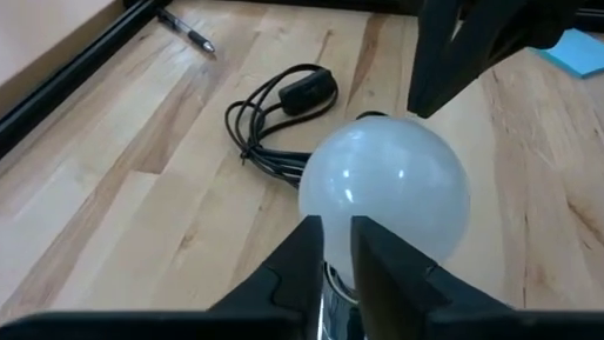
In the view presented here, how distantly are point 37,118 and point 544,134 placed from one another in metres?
0.47

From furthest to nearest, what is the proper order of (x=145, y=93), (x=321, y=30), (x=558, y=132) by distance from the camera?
1. (x=321, y=30)
2. (x=145, y=93)
3. (x=558, y=132)

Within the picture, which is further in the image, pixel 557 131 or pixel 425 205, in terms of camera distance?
pixel 557 131

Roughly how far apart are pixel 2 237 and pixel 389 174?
0.30 metres

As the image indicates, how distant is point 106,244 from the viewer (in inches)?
10.71

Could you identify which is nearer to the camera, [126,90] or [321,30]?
[126,90]

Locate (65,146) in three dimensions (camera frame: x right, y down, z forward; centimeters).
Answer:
(-21.4, -2.1, 34.2)

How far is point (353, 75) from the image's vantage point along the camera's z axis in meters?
0.41

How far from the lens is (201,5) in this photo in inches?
20.97

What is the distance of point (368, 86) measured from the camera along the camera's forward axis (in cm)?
39.6

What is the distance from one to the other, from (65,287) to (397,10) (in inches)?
18.70

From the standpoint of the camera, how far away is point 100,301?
0.24 metres

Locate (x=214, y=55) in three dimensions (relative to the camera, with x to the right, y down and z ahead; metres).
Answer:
(-0.102, -0.133, 0.441)

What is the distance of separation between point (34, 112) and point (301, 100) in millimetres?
253

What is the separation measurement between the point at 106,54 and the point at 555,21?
44.3cm

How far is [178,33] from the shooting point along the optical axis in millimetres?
481

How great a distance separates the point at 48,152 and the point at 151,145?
0.296 feet

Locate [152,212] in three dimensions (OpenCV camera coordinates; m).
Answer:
(-0.114, 0.032, 0.290)

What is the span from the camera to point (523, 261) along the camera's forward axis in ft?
0.84

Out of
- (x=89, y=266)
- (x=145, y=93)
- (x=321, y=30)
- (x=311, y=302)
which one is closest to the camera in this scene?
(x=311, y=302)

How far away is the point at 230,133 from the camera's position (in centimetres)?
34.0

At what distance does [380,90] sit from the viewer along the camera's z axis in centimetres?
39.1

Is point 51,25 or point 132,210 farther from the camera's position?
point 51,25
